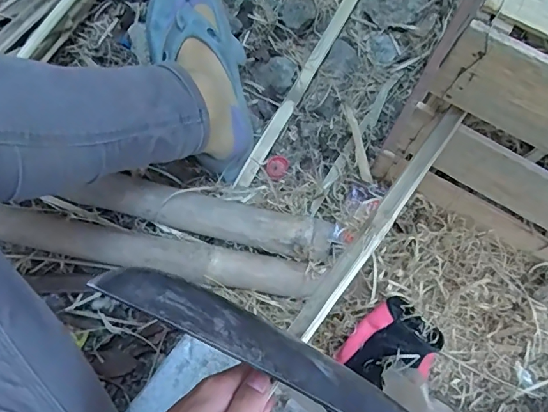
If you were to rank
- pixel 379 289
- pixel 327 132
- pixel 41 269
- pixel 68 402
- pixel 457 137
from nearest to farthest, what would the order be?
1. pixel 68 402
2. pixel 457 137
3. pixel 379 289
4. pixel 41 269
5. pixel 327 132

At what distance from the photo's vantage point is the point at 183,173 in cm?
66.9

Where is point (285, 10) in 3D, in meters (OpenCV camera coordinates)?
(0.018, -0.301, 0.703)

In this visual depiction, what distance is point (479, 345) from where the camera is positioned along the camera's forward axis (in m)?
0.550

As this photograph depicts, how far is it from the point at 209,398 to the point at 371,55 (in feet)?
1.859

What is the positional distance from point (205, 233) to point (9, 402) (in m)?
0.335

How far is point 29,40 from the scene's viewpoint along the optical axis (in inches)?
24.16

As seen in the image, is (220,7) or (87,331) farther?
(220,7)

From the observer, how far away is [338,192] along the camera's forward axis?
61.6cm

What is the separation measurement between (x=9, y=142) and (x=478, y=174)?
43.5cm

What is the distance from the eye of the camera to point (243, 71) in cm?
67.9

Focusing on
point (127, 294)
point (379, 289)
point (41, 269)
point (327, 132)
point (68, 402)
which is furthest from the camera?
point (327, 132)

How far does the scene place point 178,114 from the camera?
1.663 ft

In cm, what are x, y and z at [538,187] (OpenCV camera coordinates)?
(24.8, -1.7, 42.8)

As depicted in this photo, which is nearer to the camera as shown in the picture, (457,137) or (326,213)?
(457,137)

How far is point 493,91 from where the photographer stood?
0.357 meters

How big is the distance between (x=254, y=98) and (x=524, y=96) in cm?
41.1

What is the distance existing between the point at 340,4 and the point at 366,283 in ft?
1.412

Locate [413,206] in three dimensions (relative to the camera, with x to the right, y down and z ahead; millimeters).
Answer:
(181, 0, 593)

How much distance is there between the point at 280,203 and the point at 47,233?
300 millimetres

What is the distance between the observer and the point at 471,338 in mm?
553

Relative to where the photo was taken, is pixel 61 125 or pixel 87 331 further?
pixel 87 331

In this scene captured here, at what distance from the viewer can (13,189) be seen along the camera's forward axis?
370 mm
